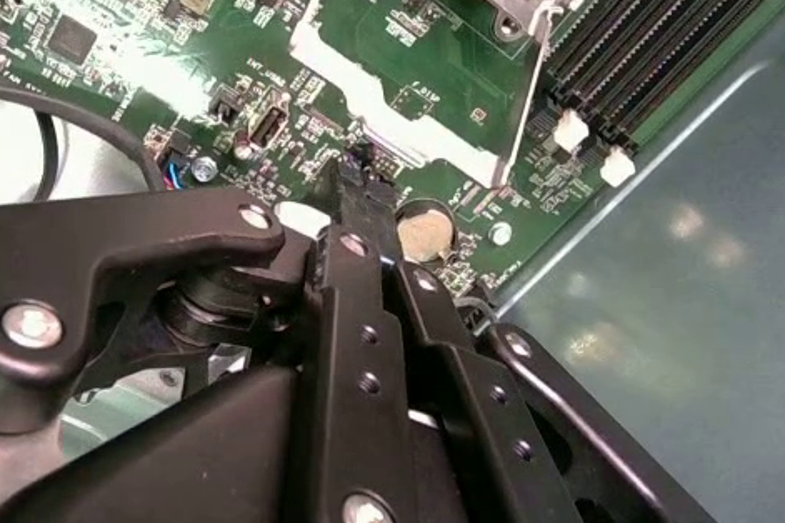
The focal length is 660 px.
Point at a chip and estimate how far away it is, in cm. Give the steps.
Pixel: (72, 40)
Opposite edges: (53, 30), (91, 51)
Span in the image = sqrt((91 - 53)^2 + (51 - 30)^2) = 43 px
True span: about 1.2 cm
Distance from the camera = focal length * true span / span in the image = 660 * 1.2 / 43 = 18.4 cm
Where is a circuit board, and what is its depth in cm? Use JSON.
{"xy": [154, 7], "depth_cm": 18.3}
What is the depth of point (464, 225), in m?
0.22
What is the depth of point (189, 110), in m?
0.20
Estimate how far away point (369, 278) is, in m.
0.11
